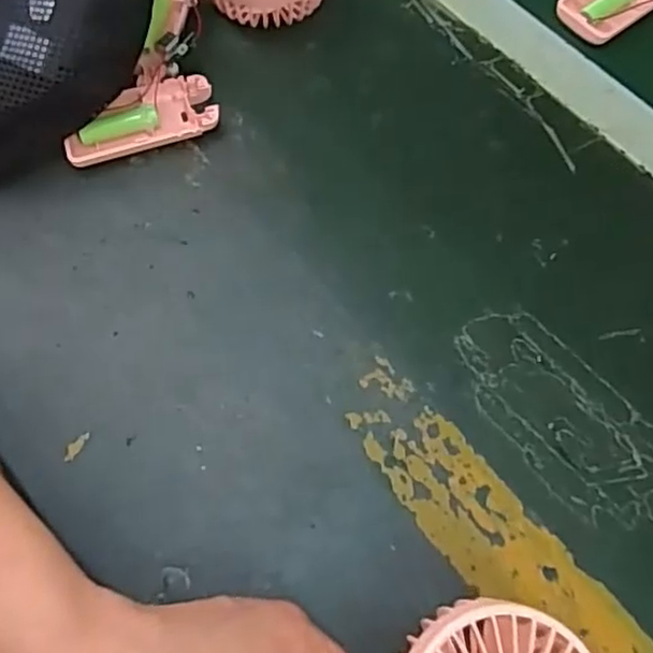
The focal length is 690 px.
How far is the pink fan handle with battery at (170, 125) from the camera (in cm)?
44.0
